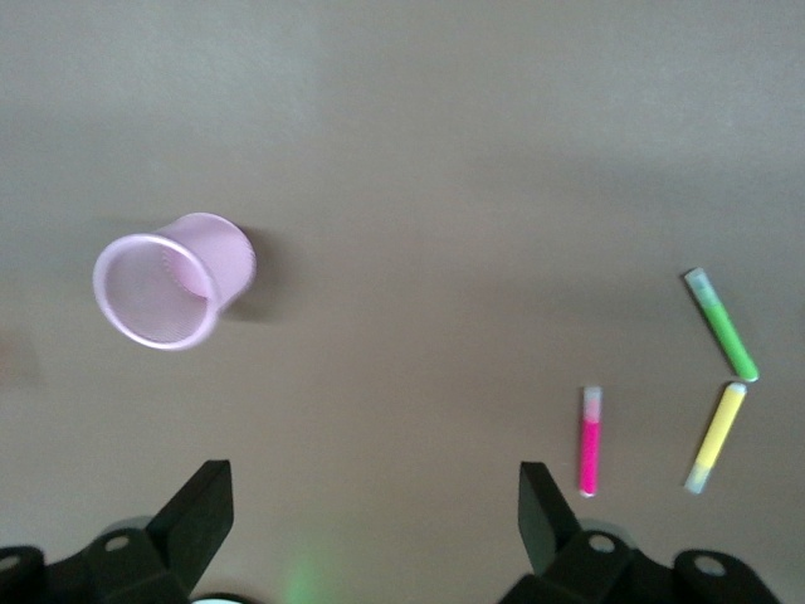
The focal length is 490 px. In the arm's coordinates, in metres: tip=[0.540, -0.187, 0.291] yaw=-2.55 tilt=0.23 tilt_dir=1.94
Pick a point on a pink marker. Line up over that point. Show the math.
Pink marker: at (591, 424)
Spot straight below the gripper: (410, 275)
Offset right in the picture ≈ 0.180 m
Offset up in the picture ≈ -0.158 m
Picture right, in the arm's axes = (cos(yaw), sin(yaw)) = (cos(-2.55), sin(-2.55)) = (-0.830, -0.558)
Picture up, in the arm's axes = (-sin(yaw), cos(yaw)) = (0.558, -0.830)
Move = offset right × picture right + offset up × picture up = 0.180 × (-0.830, -0.558) + (-0.158) × (0.558, -0.830) = (-0.238, 0.031) m
Goal = tip + move = (0.540, -0.187) + (-0.238, 0.031) = (0.302, -0.156) m
Length of the move = √((-0.238)² + 0.031²) = 0.240 m
Lined up already (within 0.02 m)? 0.240 ≥ 0.02, so no
